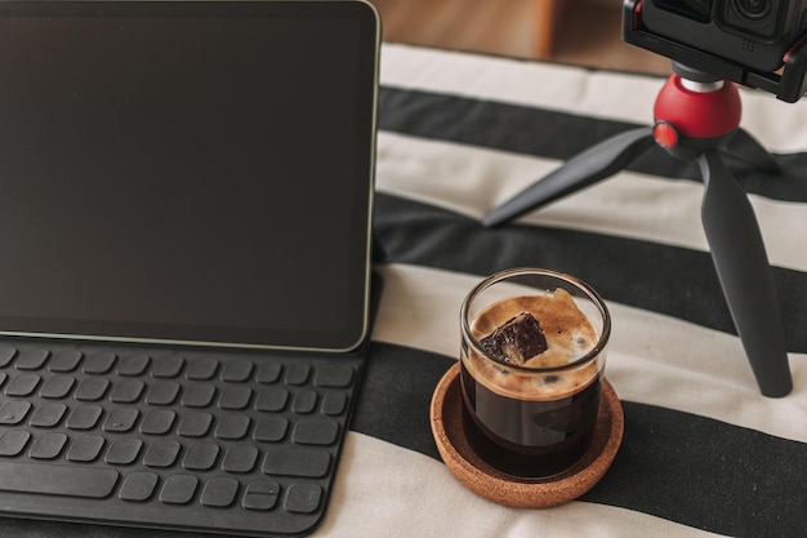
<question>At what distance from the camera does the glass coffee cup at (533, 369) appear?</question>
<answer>Approximately 58.5 cm</answer>
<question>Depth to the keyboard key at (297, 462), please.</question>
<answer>Approximately 63.9 cm</answer>
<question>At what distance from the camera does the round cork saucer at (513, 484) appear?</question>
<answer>Approximately 61.6 cm</answer>
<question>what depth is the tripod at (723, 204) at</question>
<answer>Approximately 68.6 cm</answer>
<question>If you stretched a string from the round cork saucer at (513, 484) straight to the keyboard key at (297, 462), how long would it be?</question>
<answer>Approximately 10.0 cm</answer>
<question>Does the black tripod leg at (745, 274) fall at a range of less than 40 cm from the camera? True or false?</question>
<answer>False</answer>
